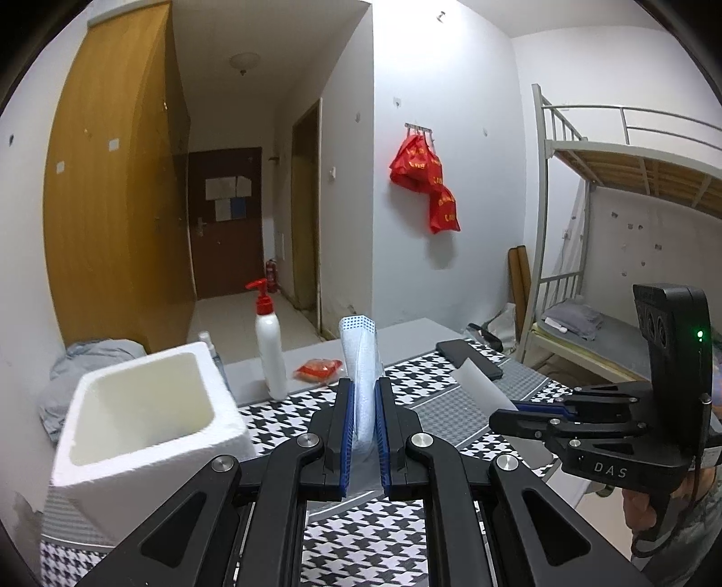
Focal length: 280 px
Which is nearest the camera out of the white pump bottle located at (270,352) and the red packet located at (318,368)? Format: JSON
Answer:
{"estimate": "white pump bottle"}
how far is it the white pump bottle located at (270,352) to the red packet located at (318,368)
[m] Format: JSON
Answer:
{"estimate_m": 0.12}
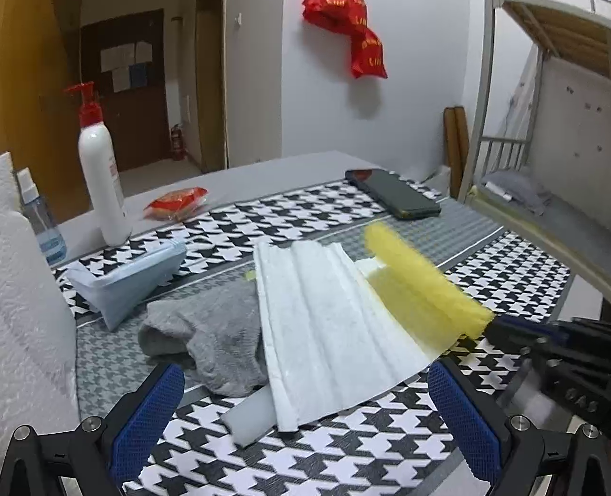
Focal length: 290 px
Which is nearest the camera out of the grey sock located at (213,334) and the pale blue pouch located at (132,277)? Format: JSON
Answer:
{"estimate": "grey sock"}
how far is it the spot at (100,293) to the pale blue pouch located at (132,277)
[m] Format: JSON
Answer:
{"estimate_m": 0.03}
